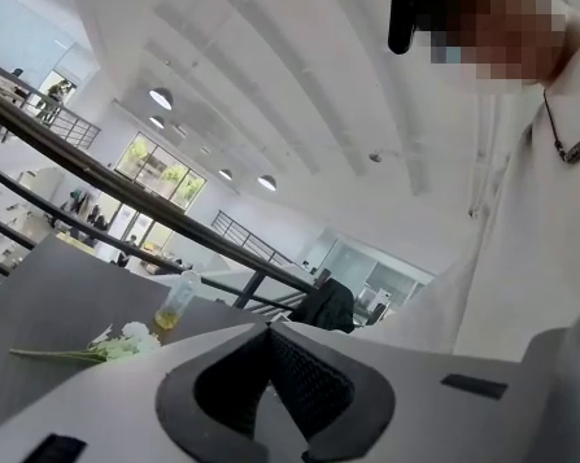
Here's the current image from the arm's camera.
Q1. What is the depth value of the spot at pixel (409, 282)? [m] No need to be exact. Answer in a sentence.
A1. By my estimate, the spot at pixel (409, 282) is 4.7 meters from the camera.

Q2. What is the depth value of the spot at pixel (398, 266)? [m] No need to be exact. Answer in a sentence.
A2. By my estimate, the spot at pixel (398, 266) is 4.7 meters from the camera.

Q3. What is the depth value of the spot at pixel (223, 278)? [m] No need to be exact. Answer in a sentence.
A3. By my estimate, the spot at pixel (223, 278) is 2.6 meters from the camera.

